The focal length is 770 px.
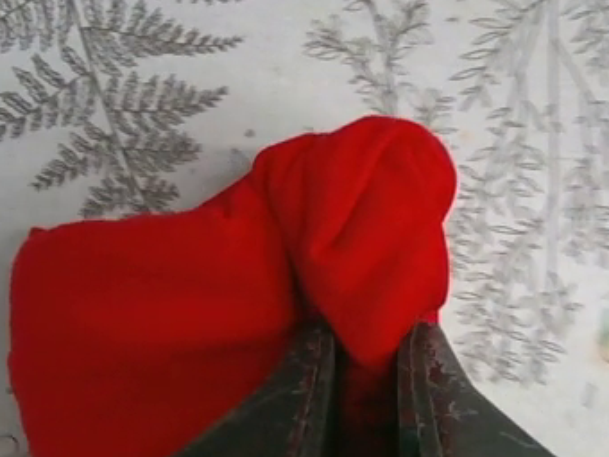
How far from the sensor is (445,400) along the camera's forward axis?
0.10 metres

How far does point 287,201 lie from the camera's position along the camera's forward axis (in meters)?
0.14

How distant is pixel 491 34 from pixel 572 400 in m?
0.10

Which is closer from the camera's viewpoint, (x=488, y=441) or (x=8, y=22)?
(x=488, y=441)

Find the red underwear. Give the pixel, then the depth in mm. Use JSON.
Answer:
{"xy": [162, 318], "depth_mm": 140}

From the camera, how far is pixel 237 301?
0.14 meters

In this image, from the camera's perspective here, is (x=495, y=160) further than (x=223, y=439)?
Yes

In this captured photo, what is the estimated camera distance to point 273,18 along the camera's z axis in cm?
18.9

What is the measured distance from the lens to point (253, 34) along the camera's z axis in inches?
7.39

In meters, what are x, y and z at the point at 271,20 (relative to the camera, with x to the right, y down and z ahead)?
(-0.007, -0.050, 0.189)

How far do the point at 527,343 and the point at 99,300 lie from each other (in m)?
0.11

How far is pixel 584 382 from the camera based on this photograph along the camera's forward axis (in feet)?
0.66

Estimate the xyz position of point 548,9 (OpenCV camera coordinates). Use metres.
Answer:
(0.065, -0.058, 0.200)

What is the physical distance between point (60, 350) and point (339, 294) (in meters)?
0.05

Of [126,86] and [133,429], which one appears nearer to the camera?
[133,429]

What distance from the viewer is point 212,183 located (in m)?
0.19

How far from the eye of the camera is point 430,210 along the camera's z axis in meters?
0.14
